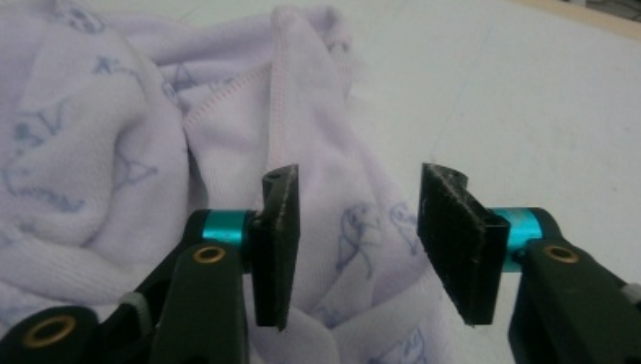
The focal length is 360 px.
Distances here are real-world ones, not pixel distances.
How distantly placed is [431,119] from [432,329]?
12.7 centimetres

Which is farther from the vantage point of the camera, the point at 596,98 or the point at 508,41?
the point at 508,41

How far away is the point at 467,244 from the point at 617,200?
0.17 metres

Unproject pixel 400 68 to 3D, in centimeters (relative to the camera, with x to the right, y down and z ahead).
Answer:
(5.4, -7.8, 23.9)

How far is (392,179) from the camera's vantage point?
7.08 inches

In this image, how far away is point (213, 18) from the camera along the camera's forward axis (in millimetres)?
263

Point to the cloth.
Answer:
[338, 188]

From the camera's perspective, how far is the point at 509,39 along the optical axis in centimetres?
26.4

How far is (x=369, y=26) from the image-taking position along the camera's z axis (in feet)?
0.87

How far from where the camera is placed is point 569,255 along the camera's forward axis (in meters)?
0.07

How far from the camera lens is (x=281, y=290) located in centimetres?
7.6

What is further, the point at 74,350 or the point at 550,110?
the point at 550,110

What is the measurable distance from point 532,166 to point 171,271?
0.19m

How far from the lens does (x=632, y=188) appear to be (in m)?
0.19

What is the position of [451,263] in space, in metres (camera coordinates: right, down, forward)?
(0.031, 0.020, 0.084)

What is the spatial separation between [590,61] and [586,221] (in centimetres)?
14.7

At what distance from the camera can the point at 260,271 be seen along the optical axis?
0.07 metres

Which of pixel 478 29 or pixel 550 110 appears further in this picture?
pixel 478 29
